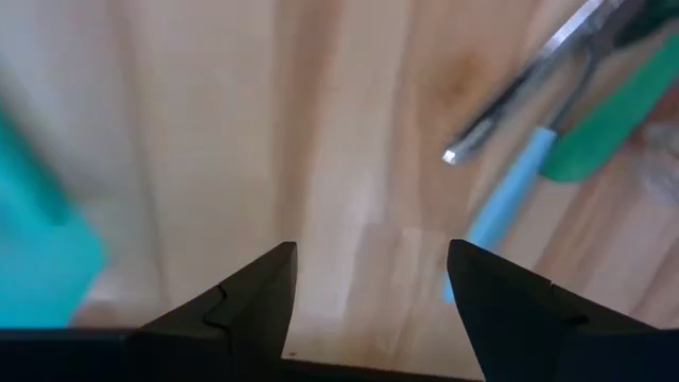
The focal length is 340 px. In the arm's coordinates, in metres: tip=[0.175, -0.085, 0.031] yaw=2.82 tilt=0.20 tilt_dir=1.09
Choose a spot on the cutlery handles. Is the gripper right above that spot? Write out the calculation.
Cutlery handles: at (509, 196)
Where the gripper would land: (369, 182)
Error right in the image ≈ 0.059 m
Error up in the image ≈ -0.003 m
Image right, in the arm's axes = (cos(yaw), sin(yaw)) = (cos(2.82), sin(2.82)) = (-0.949, 0.316)
Image up, in the arm's axes = (-sin(yaw), cos(yaw)) = (-0.316, -0.949)
Move = error right × image right + error up × image up = 0.059 × (-0.949, 0.316) + (-0.003) × (-0.316, -0.949) = (-0.055, 0.021) m
New position = tip + move = (0.175, -0.085) + (-0.055, 0.021) = (0.120, -0.064) m
Distance to move = √((-0.055)² + 0.021²) = 0.059 m
Lined up (within 0.02 m)? 0.059 ≥ 0.02, so no
